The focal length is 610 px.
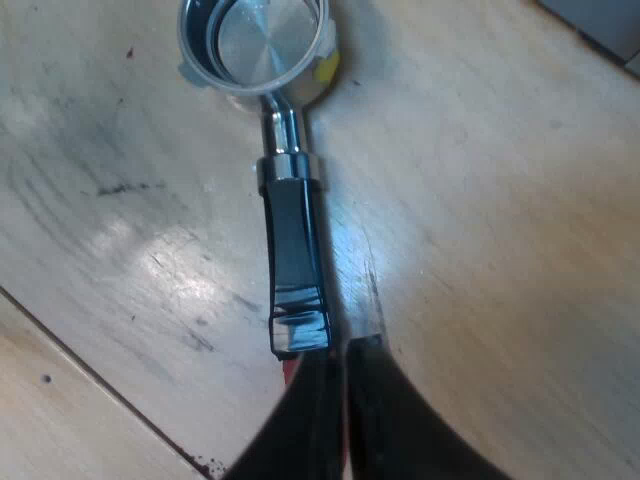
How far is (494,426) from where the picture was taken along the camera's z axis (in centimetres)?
25.6

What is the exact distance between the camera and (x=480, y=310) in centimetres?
25.8

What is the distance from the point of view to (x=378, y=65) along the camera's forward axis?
0.871ft

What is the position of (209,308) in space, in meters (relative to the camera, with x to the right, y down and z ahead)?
(-0.053, 0.026, 0.273)

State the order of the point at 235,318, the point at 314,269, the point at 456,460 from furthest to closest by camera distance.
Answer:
the point at 235,318
the point at 314,269
the point at 456,460

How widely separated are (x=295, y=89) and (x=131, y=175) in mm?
91

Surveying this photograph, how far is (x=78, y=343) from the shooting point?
281 mm

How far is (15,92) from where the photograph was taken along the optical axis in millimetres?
288

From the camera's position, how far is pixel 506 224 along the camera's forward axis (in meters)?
0.26

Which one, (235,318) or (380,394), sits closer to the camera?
(380,394)

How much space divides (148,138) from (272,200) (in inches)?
2.94

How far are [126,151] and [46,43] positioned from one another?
2.55 inches

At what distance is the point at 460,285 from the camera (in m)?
0.26

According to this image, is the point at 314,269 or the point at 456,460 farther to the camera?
the point at 314,269

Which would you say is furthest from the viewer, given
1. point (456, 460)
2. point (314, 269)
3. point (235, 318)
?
point (235, 318)

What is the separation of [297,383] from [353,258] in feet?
0.55

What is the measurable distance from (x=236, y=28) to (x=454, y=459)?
0.22m

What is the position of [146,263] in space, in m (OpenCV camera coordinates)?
(-0.083, 0.006, 0.278)

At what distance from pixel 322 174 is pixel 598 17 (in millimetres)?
122

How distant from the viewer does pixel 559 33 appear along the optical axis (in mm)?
256

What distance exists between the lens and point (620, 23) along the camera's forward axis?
222 mm

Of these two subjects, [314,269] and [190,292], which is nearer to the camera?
[314,269]

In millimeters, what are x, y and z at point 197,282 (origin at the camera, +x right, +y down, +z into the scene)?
(-59, 14, 274)
